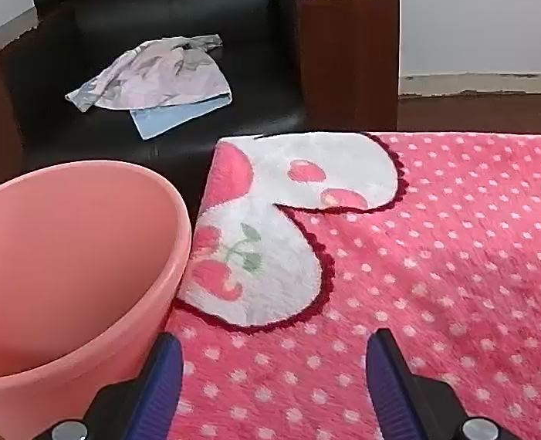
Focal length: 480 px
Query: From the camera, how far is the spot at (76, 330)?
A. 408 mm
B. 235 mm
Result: A. 408 mm
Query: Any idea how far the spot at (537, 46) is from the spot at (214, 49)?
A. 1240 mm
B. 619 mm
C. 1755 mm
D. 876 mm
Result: A. 1240 mm
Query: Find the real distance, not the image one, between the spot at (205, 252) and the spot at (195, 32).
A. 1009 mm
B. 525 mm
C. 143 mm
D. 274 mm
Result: A. 1009 mm
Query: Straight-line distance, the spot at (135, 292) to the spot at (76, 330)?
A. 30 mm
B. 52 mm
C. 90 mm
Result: C. 90 mm
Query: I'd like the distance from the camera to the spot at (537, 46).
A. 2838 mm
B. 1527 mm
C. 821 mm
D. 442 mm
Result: B. 1527 mm
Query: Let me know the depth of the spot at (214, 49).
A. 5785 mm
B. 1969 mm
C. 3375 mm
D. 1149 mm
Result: D. 1149 mm
